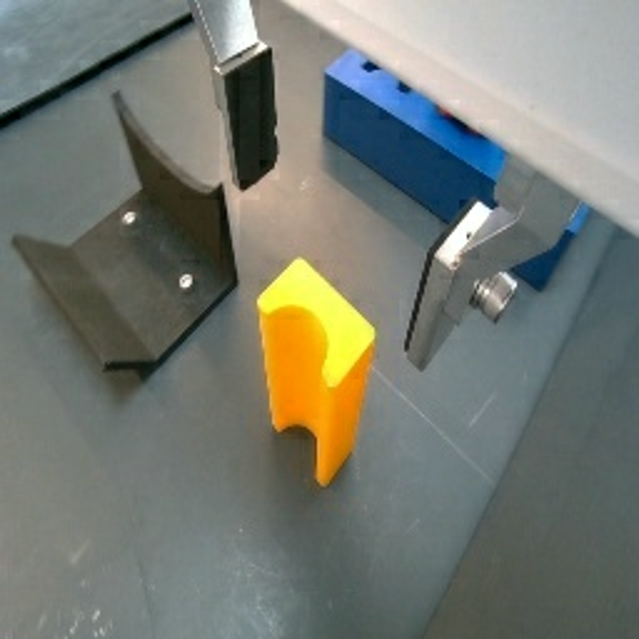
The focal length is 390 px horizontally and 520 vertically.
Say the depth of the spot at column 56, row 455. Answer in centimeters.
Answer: 24.4cm.
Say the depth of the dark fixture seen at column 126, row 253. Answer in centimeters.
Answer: 31.0cm.
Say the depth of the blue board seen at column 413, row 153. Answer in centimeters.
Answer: 32.7cm.
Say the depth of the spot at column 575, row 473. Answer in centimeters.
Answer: 20.7cm.
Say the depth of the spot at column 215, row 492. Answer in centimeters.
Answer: 23.6cm.
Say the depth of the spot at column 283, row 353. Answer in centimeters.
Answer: 19.4cm.
